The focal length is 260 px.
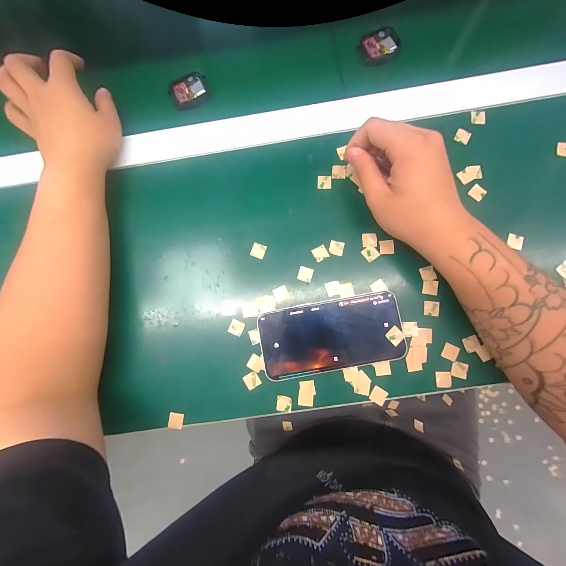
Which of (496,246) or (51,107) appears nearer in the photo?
(496,246)

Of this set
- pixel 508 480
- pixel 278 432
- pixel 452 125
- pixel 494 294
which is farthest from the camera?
pixel 508 480

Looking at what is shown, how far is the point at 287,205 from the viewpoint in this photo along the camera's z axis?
28.9cm

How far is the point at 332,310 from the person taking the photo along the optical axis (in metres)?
0.27

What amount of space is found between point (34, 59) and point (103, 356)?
33.6cm

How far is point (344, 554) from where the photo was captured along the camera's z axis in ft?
0.60

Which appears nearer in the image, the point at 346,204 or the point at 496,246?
the point at 496,246

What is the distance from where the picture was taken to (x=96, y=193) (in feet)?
0.90

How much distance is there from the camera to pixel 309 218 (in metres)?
0.29

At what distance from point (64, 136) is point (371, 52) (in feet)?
1.16

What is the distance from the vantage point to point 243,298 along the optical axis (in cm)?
28.1

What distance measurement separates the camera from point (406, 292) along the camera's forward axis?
0.27 meters

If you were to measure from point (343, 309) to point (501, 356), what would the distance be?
14.4 centimetres

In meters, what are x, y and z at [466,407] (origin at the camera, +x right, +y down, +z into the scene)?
(0.325, 0.220, 0.455)

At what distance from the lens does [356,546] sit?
0.19 m

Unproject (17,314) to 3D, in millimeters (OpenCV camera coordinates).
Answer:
(-226, 27, 219)

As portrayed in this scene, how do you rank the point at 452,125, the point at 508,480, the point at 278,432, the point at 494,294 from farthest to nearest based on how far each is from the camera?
the point at 508,480 → the point at 278,432 → the point at 452,125 → the point at 494,294

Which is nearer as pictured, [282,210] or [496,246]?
[496,246]

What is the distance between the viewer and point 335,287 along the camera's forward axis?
27.5 cm

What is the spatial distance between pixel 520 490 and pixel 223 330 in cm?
123.7

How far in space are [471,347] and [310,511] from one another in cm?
21.6

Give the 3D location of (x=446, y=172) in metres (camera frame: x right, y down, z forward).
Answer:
(0.142, -0.096, 0.222)

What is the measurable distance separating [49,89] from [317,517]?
46.8 cm
